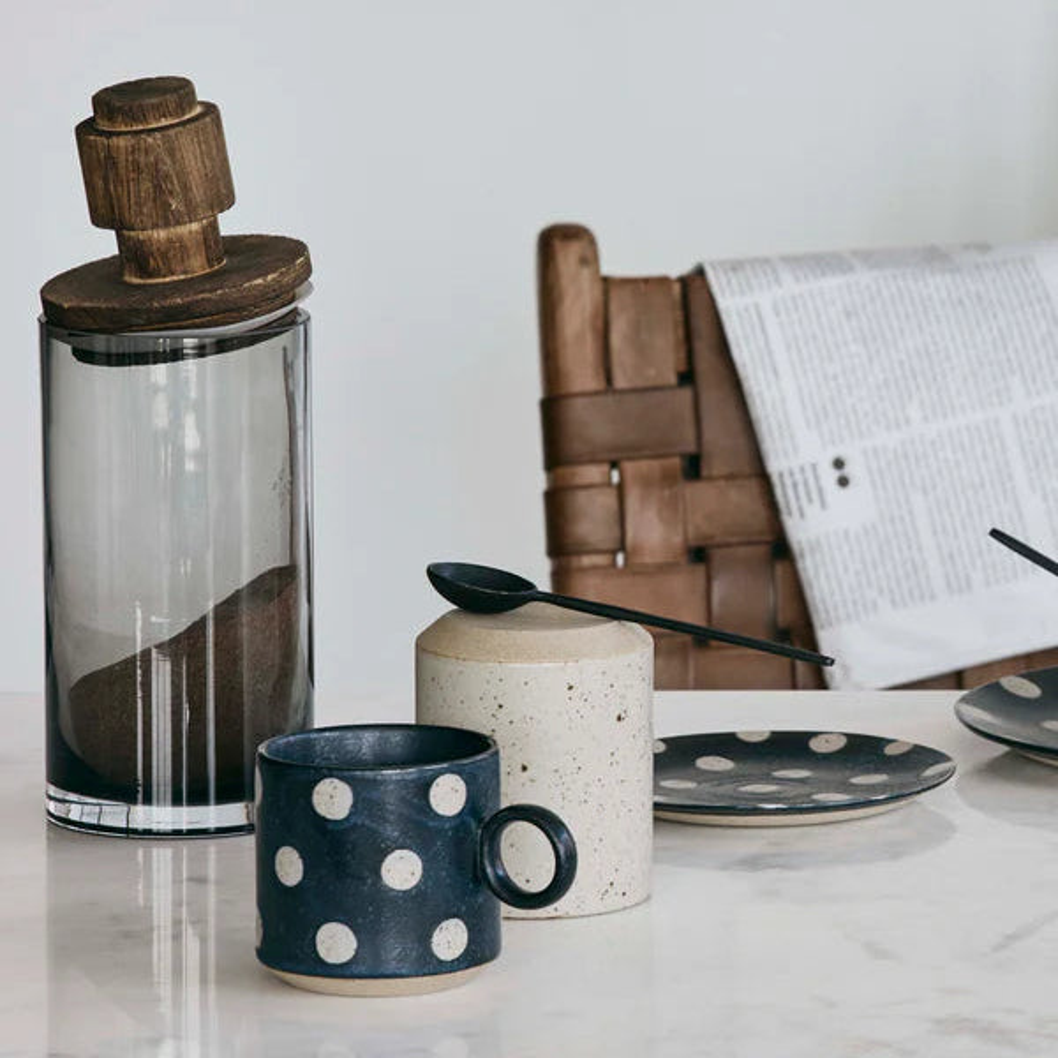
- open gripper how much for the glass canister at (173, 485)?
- Roughly 10.2 cm.
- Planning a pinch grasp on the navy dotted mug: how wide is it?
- 10.1 cm or so.
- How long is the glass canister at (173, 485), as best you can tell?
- I'd guess 28.9 cm.
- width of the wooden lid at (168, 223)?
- My estimate is 10.1 cm.
